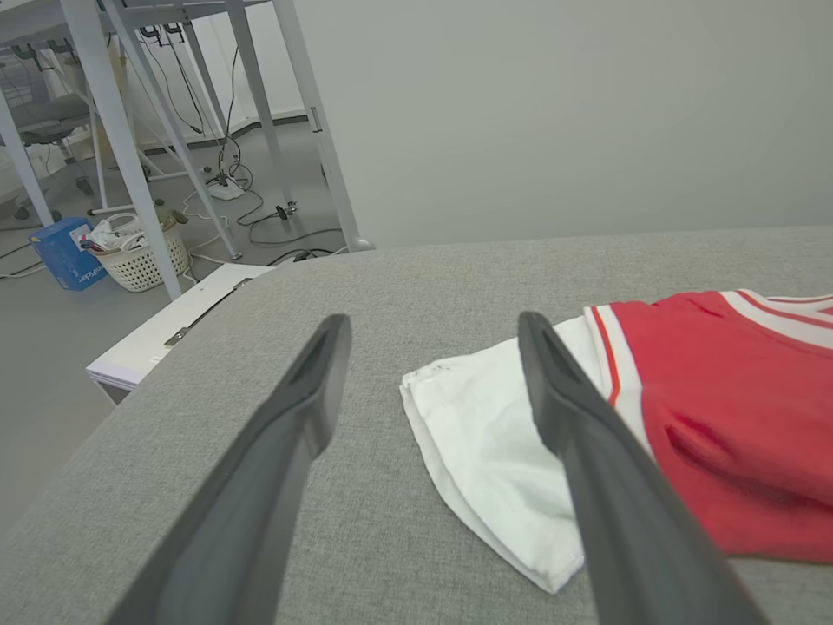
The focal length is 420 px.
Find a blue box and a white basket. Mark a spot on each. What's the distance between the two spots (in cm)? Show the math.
Blue box: at (75, 267), depth: about 128.6 cm
White basket: at (129, 266), depth: about 117.5 cm
Difference in the image plane: about 25.2 cm
Depth difference = 128.6 - 117.5 = 11.1 cm
Straight-line distance = sqrt(difference in the image plane^2 + depth difference^2) = sqrt(25.2^2 + 11.1^2) = 27.5 cm
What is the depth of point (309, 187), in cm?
173.7
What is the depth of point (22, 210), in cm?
212.0
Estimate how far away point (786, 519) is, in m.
0.145
